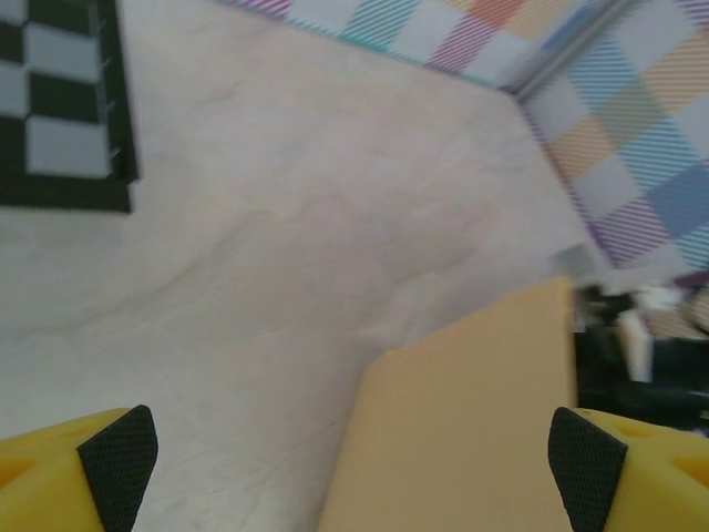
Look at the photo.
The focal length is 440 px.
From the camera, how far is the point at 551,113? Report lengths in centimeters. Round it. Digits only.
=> 83
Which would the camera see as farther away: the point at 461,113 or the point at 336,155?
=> point at 461,113
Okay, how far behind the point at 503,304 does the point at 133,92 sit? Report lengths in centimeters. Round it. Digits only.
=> 11
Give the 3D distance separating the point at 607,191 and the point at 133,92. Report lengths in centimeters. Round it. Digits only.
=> 75
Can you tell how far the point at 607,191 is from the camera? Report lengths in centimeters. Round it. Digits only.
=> 76
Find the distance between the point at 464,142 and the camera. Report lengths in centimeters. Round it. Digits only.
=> 63
